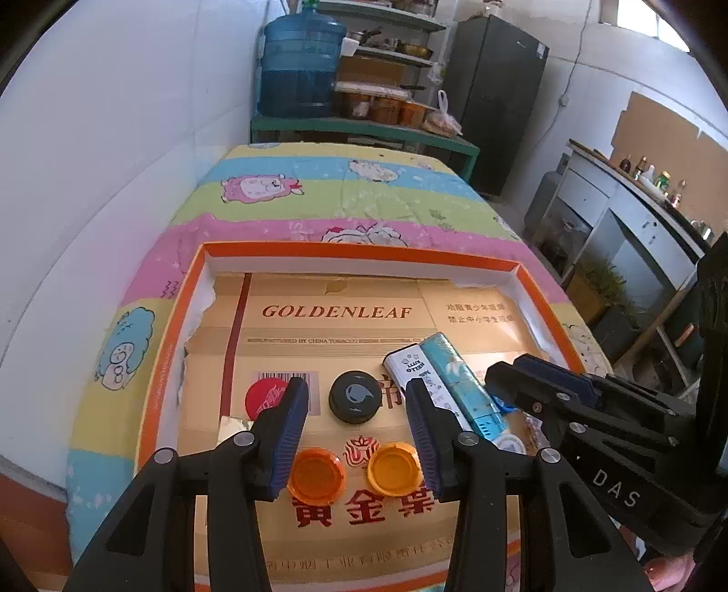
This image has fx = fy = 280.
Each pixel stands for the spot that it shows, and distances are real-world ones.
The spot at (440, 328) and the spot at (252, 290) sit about 15.1 cm from each other.
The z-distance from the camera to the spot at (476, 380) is 17.1 cm.
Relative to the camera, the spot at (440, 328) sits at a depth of 21.5 cm.
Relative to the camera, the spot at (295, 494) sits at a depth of 11.3 cm.
